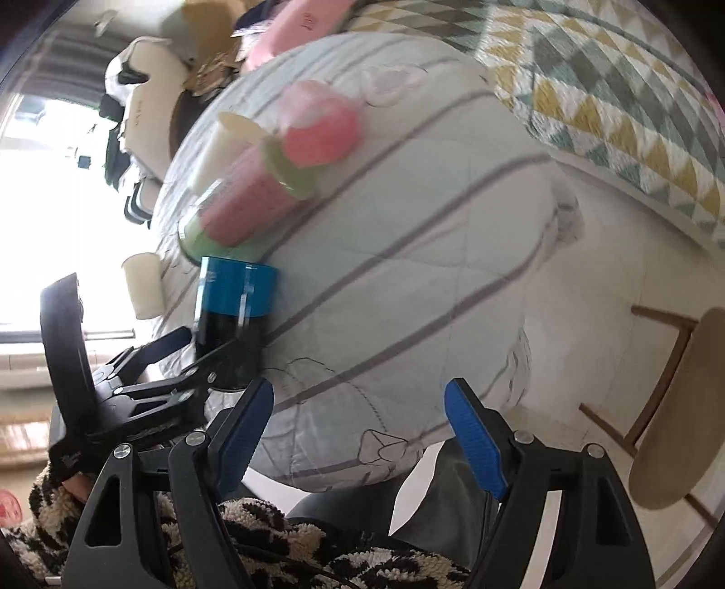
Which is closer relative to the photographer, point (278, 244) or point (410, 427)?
point (410, 427)

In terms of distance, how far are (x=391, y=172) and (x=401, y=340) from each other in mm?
124

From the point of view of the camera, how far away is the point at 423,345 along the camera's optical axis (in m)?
0.182

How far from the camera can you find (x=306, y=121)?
0.166m

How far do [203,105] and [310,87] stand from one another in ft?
6.347

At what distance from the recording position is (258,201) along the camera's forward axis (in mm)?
191

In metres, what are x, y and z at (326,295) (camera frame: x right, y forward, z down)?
(-0.024, 0.217, -0.012)

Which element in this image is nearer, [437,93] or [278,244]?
[437,93]

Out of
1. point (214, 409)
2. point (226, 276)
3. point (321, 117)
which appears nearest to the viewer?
point (321, 117)

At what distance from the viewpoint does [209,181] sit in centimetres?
23.8

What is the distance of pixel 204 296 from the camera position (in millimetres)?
199

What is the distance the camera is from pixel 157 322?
0.363 meters

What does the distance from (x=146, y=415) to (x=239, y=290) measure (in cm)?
12.1

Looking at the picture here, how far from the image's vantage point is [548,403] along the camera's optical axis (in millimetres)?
686

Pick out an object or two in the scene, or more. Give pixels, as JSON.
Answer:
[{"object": "wooden stool", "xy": [674, 421]}]

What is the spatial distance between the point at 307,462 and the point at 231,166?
0.863 feet

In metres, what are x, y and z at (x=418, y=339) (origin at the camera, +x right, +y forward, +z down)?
(0.040, 0.184, 0.019)

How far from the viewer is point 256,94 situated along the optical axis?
273mm
